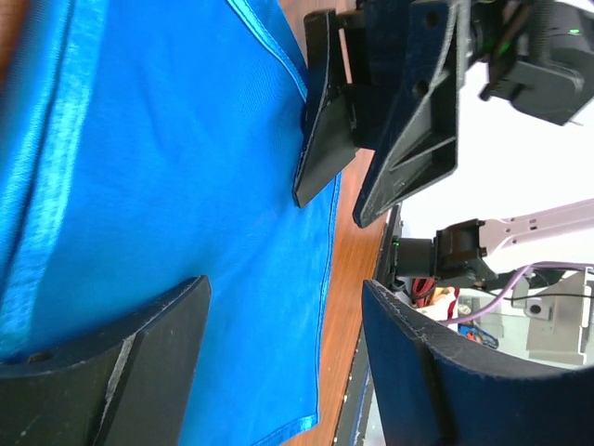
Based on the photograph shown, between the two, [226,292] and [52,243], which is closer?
[52,243]

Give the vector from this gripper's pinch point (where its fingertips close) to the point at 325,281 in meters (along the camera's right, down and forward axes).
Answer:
(0.026, 0.020, 0.148)

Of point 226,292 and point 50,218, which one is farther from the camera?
point 226,292

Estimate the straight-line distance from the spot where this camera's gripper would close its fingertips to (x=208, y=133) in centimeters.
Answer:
7.2

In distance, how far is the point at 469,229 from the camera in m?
0.51

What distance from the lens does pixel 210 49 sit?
151 mm

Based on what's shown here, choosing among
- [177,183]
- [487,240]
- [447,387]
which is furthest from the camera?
[487,240]

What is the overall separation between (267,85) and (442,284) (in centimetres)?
43.1

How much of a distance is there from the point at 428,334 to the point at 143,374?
6.9cm

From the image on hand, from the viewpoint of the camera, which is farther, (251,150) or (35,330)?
(251,150)

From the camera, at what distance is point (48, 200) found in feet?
0.30

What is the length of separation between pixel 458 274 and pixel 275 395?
1.201 feet

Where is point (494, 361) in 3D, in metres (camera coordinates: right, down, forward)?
(0.036, 0.025, 0.067)

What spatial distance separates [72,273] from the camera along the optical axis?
0.331 feet

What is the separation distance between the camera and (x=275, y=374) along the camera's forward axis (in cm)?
21.8

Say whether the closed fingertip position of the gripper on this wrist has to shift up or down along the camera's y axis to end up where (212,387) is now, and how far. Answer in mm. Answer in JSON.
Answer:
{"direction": "down", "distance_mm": 48}

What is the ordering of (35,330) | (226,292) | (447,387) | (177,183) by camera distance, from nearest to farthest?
(447,387) → (35,330) → (177,183) → (226,292)

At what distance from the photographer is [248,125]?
18.1cm

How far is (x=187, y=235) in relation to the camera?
14.4 centimetres

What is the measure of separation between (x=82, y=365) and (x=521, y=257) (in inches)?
19.86

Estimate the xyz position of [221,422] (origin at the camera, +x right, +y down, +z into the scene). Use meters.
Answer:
(-0.038, 0.091, 0.167)

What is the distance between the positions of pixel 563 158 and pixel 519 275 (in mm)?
322

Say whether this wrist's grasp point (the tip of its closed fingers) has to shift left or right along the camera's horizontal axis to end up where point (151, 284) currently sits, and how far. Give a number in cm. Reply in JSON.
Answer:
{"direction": "left", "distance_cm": 4.5}

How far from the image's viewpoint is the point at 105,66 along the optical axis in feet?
0.35

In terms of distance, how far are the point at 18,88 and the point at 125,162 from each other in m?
0.03

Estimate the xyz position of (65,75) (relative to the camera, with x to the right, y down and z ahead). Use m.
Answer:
(-0.062, -0.039, 0.093)

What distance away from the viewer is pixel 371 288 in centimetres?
12.8
